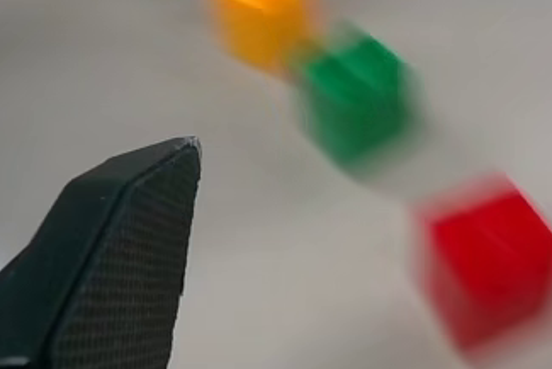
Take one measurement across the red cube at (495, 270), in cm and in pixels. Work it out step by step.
Real size ~ 3.7 cm
Endpoints: (459, 199), (521, 322)
Apparent size = sqrt((521 - 459)**2 + (322 - 199)**2) = 138 px
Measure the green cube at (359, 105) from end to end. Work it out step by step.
Real size ~ 4.1 cm
Endpoints: (323, 48), (384, 144)
Apparent size = sqrt((384 - 323)**2 + (144 - 48)**2) = 114 px
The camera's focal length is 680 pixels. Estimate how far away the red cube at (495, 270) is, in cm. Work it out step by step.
Distance = focal length * real size / apparent size = 680 * 3.7 / 138 = 18.2 cm
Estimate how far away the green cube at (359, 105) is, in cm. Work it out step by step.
Distance = focal length * real size / apparent size = 680 * 4.1 / 114 = 24.5 cm
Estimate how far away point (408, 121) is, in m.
0.250
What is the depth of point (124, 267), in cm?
7.0
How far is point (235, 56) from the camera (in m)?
0.304
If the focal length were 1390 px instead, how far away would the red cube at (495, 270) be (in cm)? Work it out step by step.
Distance = focal length * real size / apparent size = 1390 * 3.7 / 138 = 37.3 cm
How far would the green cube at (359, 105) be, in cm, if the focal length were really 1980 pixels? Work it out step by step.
Distance = focal length * real size / apparent size = 1980 * 4.1 / 114 = 71.2 cm
